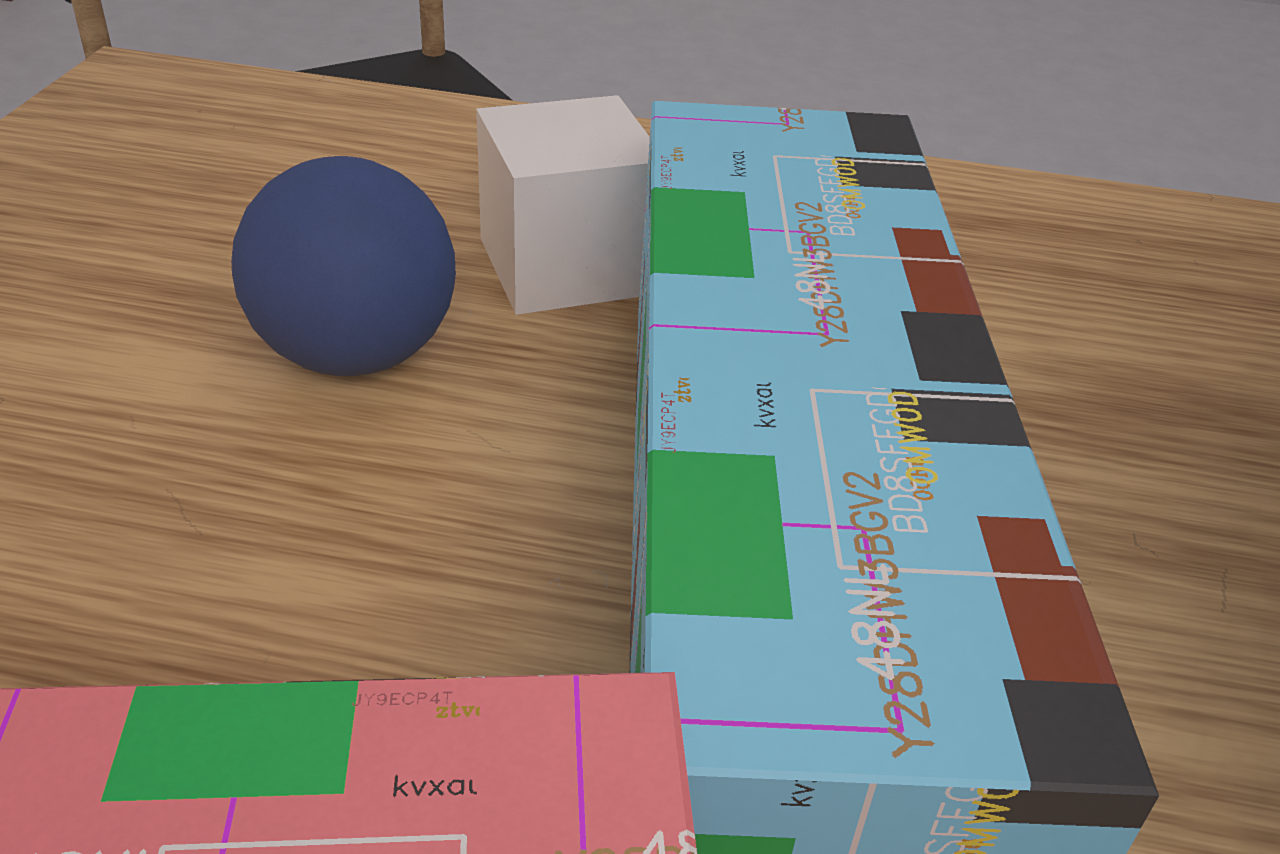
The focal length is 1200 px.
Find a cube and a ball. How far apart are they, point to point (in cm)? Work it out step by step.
Cube: at (563, 200), depth ≈ 33.2 cm
Ball: at (343, 266), depth ≈ 28.6 cm
Gap in the image plane ≈ 5.5 cm
Depth gap = 33.2 − 28.6 = 4.6 cm
Distance = √(gap in the image plane² + depth gap²) = √(5.5² + 4.6²) = 7.2 cm
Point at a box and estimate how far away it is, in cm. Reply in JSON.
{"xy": [851, 515], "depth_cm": 19.2}
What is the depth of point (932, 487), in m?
0.199
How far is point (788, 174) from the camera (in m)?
0.282
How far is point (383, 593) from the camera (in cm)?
26.5
